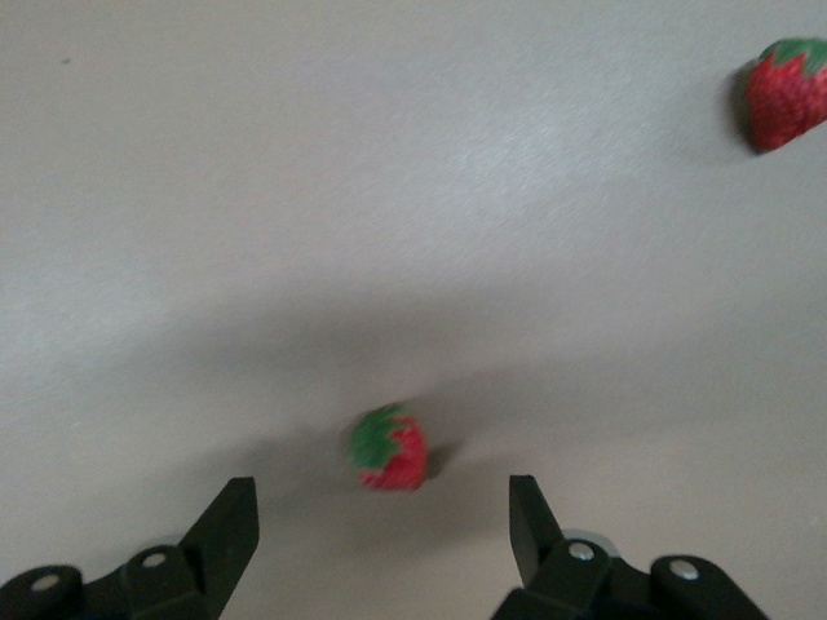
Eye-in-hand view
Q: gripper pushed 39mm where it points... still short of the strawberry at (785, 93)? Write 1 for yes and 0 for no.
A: 0
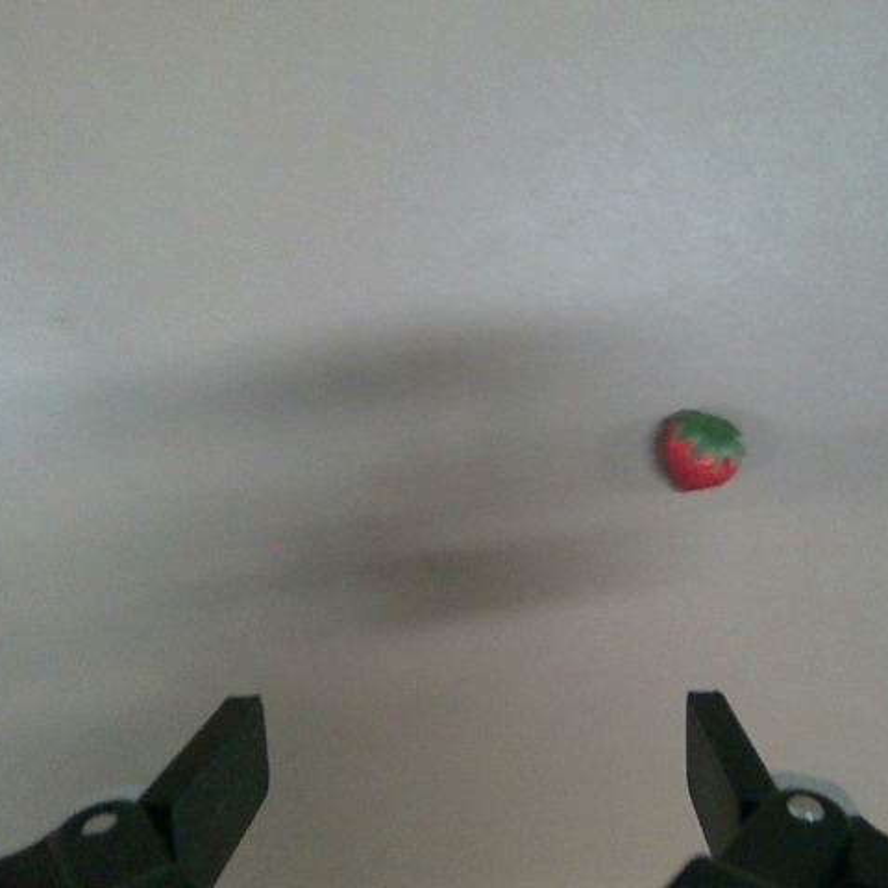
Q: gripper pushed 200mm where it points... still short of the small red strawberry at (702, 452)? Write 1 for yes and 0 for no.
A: 0
